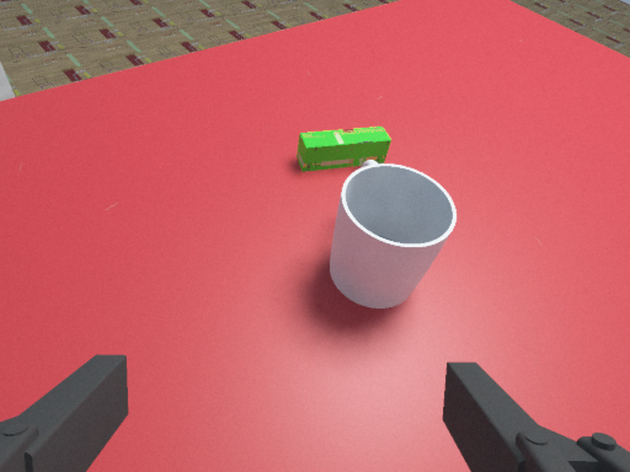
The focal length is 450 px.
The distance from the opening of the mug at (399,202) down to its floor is 74 mm.
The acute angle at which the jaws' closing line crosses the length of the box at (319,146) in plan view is 18 deg.
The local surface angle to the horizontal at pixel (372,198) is 87 deg.
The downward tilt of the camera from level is 48 deg.
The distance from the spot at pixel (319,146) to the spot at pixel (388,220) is 103 mm.
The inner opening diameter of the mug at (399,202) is 77 mm.
